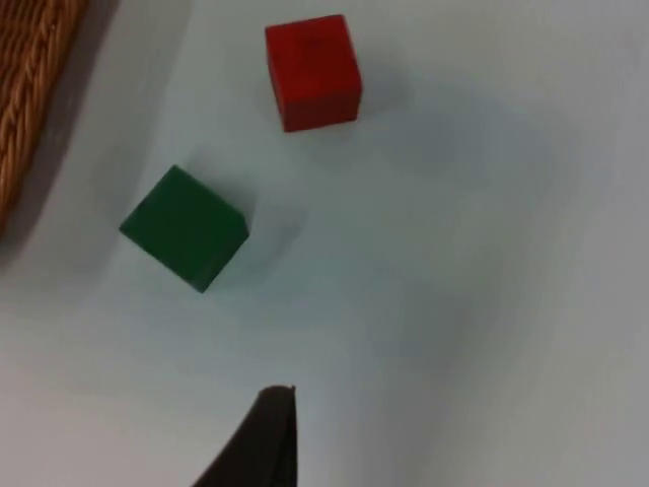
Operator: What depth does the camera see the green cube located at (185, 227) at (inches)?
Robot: Roughly 13.6 in
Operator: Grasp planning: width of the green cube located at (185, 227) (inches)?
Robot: Roughly 2.4 in
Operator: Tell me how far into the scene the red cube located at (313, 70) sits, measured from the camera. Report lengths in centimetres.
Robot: Roughly 36.6 cm
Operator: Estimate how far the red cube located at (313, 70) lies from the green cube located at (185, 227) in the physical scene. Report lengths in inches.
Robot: Roughly 4.7 in
